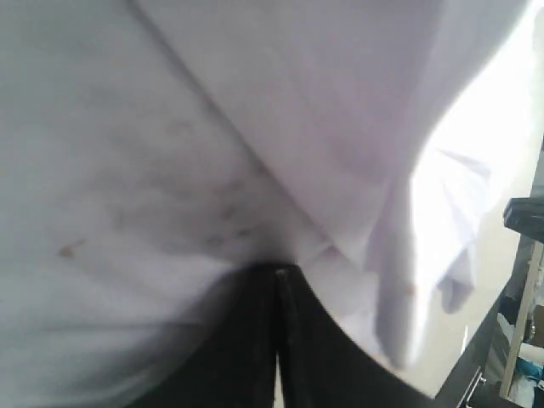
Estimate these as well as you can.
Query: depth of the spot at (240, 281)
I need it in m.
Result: ~0.121 meters.
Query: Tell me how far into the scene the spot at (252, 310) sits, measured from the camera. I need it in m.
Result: ~0.090 meters.
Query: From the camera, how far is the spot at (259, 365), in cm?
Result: ~7.0 centimeters.
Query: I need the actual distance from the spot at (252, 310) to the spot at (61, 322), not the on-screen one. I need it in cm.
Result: ~3.8 centimeters.
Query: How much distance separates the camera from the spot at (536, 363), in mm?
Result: ~1560 millimeters.
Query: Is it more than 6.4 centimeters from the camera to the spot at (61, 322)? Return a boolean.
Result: True
